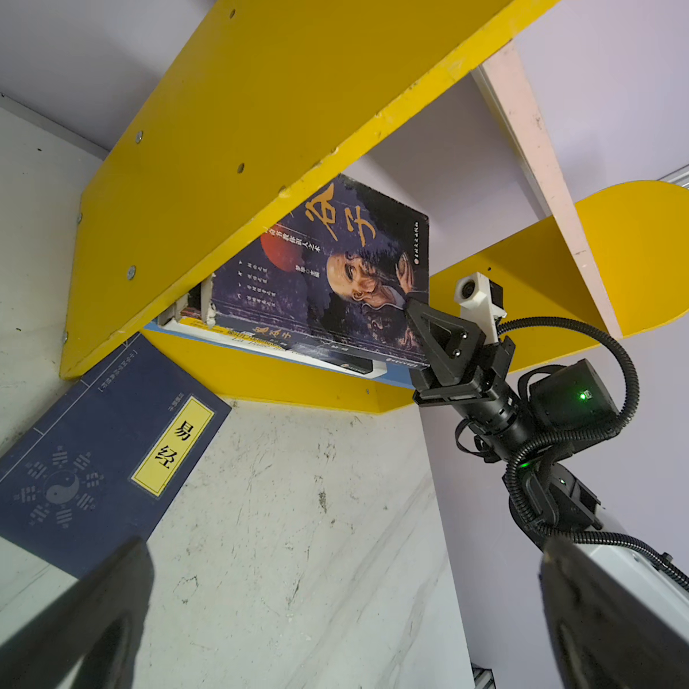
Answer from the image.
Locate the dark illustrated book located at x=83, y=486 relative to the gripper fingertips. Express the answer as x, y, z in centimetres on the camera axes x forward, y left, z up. (24.0, 22.9, -6.7)
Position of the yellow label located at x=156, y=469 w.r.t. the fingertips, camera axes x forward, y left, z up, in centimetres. (28.4, 18.9, -6.7)
